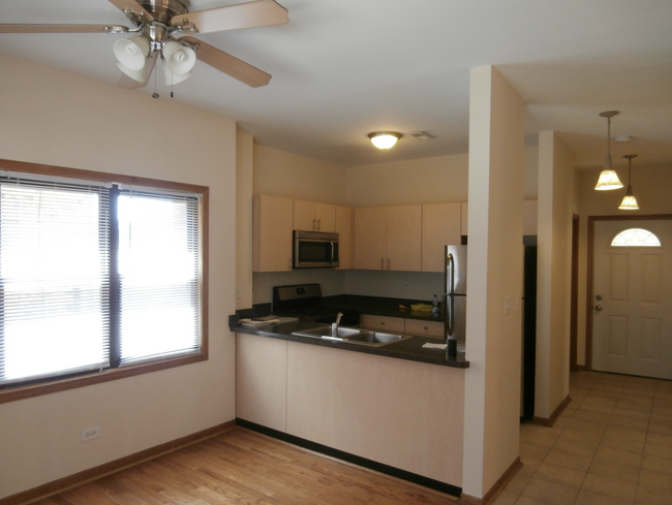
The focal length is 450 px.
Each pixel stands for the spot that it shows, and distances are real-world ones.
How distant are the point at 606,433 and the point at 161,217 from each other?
13.9 feet

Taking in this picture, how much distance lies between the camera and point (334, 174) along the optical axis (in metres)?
5.77

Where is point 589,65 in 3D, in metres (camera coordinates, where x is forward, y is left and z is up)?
(2.67, -1.51, 1.11)

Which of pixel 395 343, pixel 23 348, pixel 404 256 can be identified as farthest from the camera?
pixel 404 256

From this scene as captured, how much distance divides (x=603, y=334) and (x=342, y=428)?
14.7 feet

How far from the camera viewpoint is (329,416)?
11.2 ft

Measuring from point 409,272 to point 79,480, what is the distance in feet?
12.7

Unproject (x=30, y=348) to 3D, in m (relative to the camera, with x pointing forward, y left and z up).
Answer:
(2.78, 1.89, -0.59)

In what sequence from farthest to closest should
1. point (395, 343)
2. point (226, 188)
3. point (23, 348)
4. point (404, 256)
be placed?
1. point (404, 256)
2. point (226, 188)
3. point (395, 343)
4. point (23, 348)

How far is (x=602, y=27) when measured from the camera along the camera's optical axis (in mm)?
2211

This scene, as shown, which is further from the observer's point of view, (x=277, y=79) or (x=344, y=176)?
(x=344, y=176)

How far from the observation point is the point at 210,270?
3.78 metres

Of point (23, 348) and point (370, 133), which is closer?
point (23, 348)

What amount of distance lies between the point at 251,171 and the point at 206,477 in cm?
264

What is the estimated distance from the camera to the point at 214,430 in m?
3.83

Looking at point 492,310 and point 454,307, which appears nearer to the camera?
point 492,310

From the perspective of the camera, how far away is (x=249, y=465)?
3.29m

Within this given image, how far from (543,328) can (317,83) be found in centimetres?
299

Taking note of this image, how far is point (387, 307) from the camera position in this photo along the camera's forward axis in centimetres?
558

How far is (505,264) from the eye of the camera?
119 inches

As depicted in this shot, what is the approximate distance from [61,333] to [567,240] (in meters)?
4.62

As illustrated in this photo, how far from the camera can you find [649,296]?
5.71 metres

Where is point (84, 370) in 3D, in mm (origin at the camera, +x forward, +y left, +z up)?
(3016, 1688, -790)
